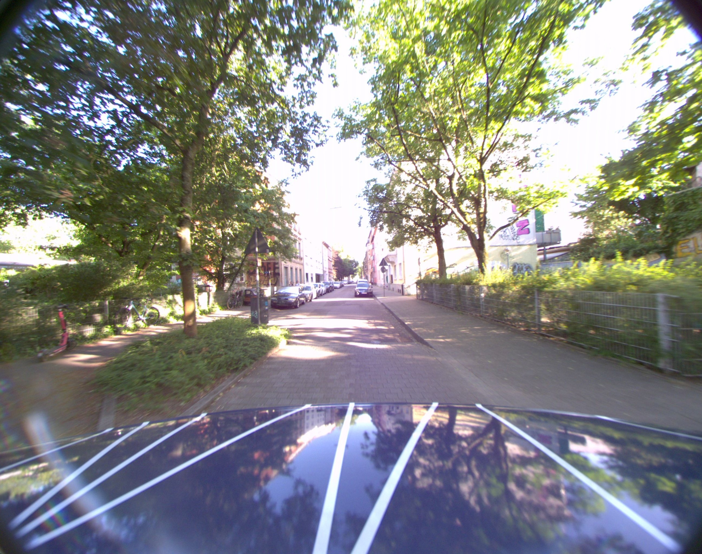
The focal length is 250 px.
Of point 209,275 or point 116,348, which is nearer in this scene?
point 116,348

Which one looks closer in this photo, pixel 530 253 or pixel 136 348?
pixel 136 348

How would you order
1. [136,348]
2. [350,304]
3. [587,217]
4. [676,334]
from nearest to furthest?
[676,334] → [136,348] → [350,304] → [587,217]

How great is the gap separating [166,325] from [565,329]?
42.7 feet

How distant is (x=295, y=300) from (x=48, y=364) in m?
10.7

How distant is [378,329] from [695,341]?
6851mm

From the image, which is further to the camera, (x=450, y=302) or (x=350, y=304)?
(x=350, y=304)

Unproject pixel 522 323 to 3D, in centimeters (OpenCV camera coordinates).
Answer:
(499, 130, 726)

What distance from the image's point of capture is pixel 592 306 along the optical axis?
173 inches

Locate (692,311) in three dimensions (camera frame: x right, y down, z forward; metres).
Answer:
(4.37, 0.40, 3.17)

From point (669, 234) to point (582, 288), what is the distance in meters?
11.8

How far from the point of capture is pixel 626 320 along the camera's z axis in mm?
4033

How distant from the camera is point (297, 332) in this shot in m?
8.77

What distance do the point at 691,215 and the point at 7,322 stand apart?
23.9 meters

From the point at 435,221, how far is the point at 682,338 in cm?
1169

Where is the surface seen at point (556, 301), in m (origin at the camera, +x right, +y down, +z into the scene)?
(4.31, 0.46, 5.22)

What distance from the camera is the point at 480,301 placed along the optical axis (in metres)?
8.37

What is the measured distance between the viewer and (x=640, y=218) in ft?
65.3

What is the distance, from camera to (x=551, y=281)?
5.82 meters

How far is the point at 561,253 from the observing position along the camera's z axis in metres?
22.3

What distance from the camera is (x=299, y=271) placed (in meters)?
32.9

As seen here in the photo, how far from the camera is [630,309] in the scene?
12.5 feet

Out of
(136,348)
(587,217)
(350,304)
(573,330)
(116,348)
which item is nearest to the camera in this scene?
(573,330)
